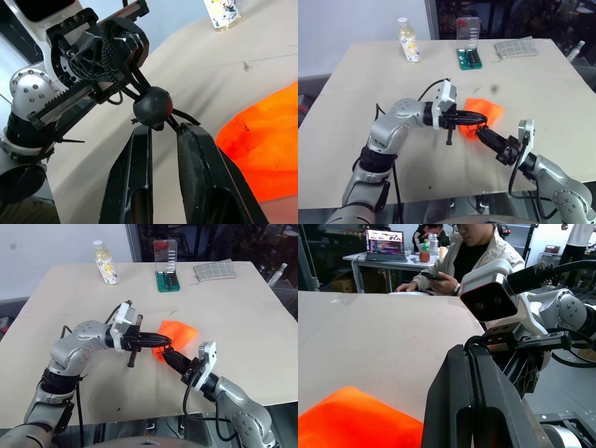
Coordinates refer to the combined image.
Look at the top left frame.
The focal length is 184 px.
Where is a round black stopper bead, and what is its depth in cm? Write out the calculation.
Pixel: (153, 107)
Endpoints: (140, 122), (168, 92)
Size in the image = √((168 − 140)² + (122 − 92)²) = 41 px
Physical size ≈ 2.1 cm
Depth = focal length × physical size ÷ size in the image = 184 × 2.1 ÷ 41 = 9.4 cm
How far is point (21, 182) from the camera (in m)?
0.260
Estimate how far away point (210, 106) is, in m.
0.284
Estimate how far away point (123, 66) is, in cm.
8.3
